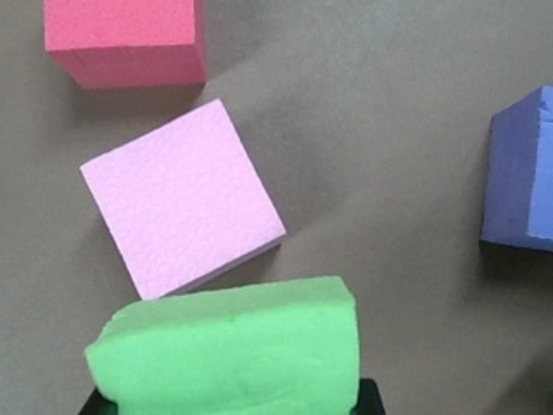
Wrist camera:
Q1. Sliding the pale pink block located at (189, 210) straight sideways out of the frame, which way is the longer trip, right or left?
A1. right

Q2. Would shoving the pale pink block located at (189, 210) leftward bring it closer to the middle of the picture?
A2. no

